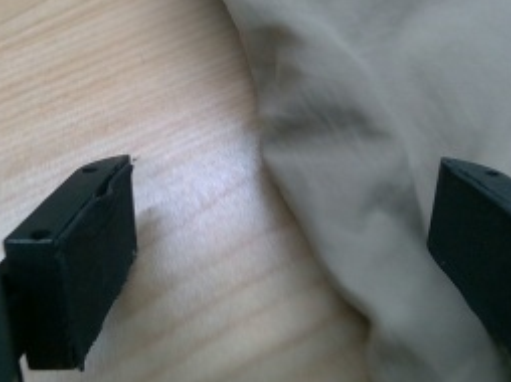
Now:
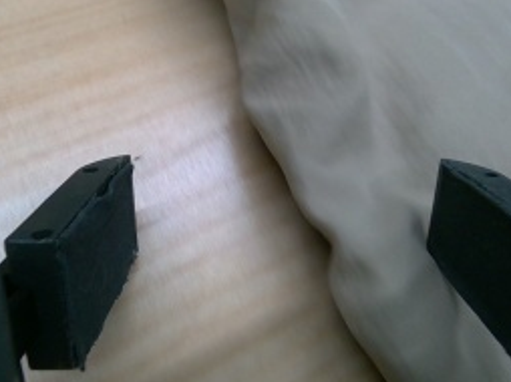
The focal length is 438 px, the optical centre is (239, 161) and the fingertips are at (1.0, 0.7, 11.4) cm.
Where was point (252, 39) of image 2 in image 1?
[273, 86]
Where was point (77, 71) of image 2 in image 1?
[94, 122]
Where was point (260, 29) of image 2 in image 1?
[282, 79]
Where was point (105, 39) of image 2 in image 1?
[123, 83]
